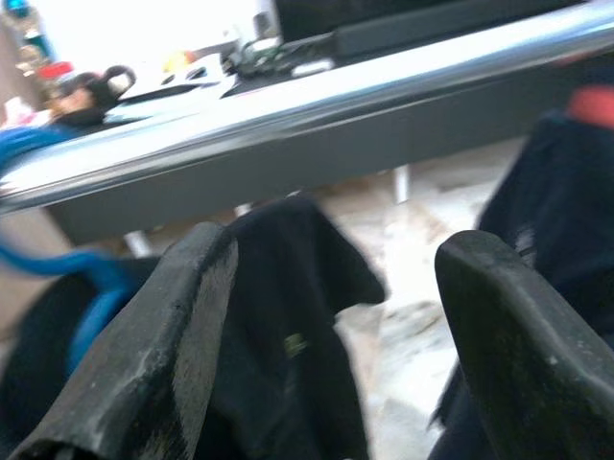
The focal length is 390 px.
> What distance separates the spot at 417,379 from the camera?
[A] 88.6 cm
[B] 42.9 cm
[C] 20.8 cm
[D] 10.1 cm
[A] 88.6 cm
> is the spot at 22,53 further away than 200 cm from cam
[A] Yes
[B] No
[B] No
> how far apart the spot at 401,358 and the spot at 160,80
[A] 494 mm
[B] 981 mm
[B] 981 mm
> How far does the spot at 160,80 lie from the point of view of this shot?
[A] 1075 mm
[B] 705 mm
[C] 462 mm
[A] 1075 mm
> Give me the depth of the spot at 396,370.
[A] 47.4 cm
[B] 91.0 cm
[B] 91.0 cm
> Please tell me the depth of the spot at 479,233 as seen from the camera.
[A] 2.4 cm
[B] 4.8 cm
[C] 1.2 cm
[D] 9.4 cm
[D] 9.4 cm
